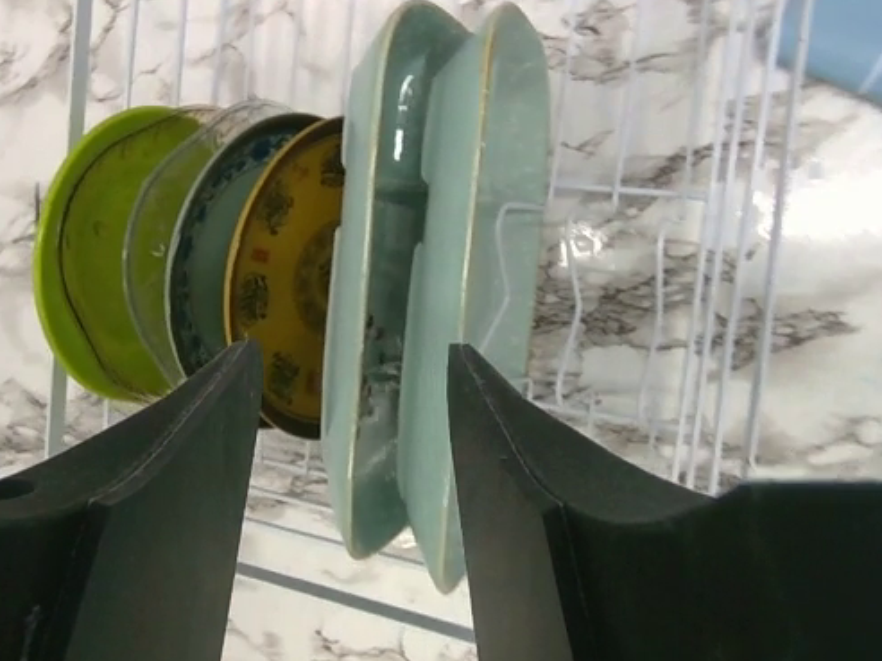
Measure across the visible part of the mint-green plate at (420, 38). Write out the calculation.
Real size ≈ 19.3 cm
Edges: (346, 548), (417, 0)
Size in the image = sqrt((417 - 346)^2 + (548 - 0)^2) = 553 px
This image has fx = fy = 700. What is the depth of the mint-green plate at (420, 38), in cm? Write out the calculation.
Distance = focal length * real size / size in the image = 700 * 19.3 / 553 = 24.4 cm
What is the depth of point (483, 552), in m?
0.092
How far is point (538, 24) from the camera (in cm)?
36.8
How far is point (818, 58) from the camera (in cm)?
31.9
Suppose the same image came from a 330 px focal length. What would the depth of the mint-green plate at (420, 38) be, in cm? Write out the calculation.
Distance = focal length * real size / size in the image = 330 * 19.3 / 553 = 11.5 cm
